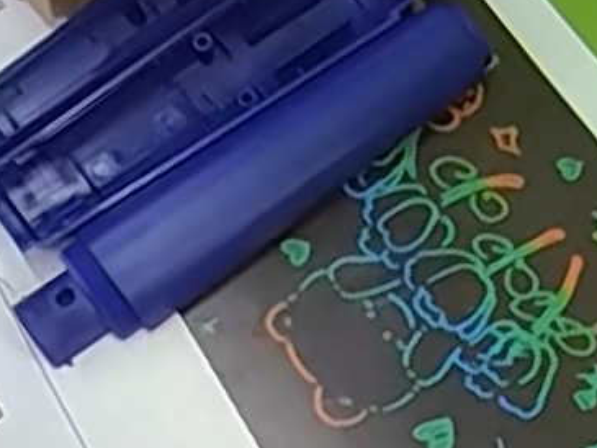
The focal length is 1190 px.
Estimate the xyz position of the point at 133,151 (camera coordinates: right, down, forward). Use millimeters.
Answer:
(-54, -24, 393)

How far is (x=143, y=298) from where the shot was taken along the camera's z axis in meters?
0.369

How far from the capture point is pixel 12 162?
14.87 inches

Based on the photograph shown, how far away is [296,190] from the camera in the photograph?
1.239 ft

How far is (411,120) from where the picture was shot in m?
0.386

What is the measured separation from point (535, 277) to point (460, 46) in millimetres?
81

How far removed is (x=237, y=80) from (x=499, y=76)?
0.287ft

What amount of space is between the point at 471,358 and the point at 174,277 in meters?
0.095

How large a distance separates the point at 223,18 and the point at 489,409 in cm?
15.3

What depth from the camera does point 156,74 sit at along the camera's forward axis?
0.387 meters

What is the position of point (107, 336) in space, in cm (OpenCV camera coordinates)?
(-5.8, 3.4, 36.8)

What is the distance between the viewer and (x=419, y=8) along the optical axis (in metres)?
0.392

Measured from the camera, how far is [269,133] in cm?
37.9

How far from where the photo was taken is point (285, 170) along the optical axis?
1.237 feet

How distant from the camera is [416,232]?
37.7 centimetres

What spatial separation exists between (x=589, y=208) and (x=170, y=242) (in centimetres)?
13.3

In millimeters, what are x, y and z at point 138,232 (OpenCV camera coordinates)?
(-49, 3, 369)
